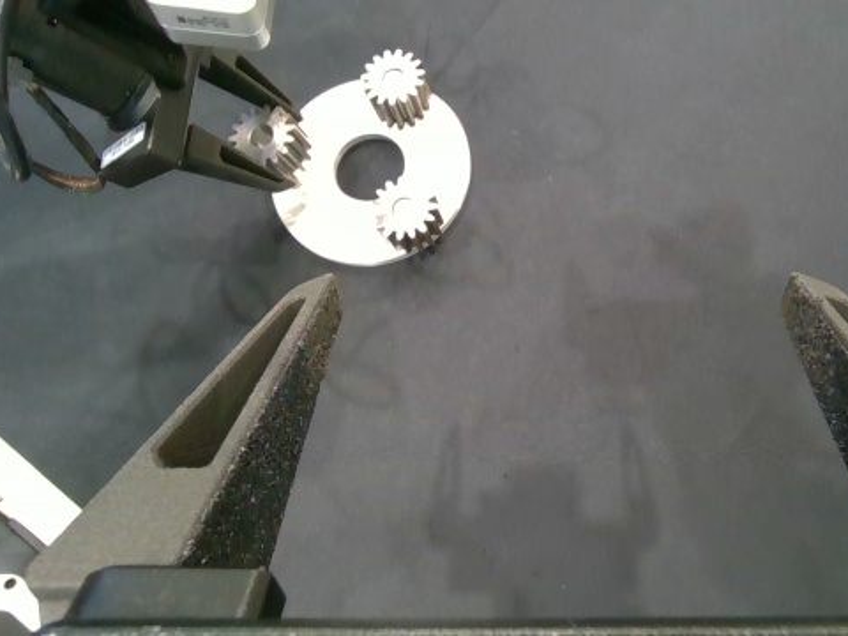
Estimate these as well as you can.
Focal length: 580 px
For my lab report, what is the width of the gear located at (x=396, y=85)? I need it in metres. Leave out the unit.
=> 0.038
